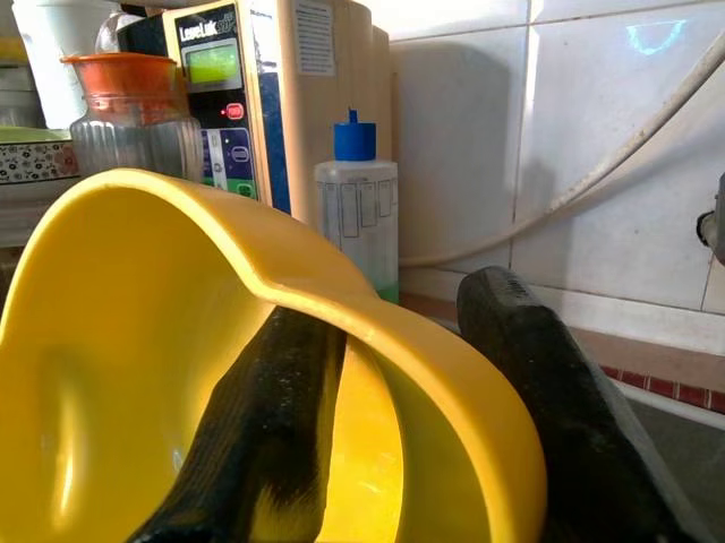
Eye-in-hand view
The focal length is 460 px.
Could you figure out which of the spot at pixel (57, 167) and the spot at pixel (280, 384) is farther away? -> The spot at pixel (57, 167).
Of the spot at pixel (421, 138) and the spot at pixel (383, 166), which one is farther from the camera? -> The spot at pixel (421, 138).
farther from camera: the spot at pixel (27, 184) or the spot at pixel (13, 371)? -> The spot at pixel (27, 184).
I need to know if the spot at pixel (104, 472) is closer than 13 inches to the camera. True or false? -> True.
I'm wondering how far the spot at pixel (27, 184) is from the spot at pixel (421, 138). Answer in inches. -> 14.1 inches.
